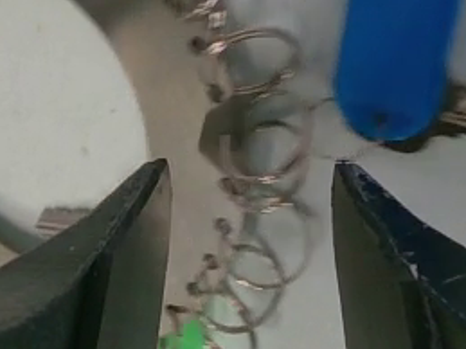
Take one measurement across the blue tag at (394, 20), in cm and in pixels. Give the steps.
True size ≈ 2.2 cm
Opposite edges: (348, 13), (454, 31)
Apparent size = √((454 - 348)² + (31 - 13)²) = 108 px
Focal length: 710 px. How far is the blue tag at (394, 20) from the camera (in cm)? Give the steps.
Depth = focal length · true size / apparent size = 710 · 2.2 / 108 = 14.5 cm
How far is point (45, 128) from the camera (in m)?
0.202
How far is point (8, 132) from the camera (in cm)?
20.9
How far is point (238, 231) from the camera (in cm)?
18.6
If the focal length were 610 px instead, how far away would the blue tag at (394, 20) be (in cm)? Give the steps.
Depth = focal length · true size / apparent size = 610 · 2.2 / 108 = 12.4 cm
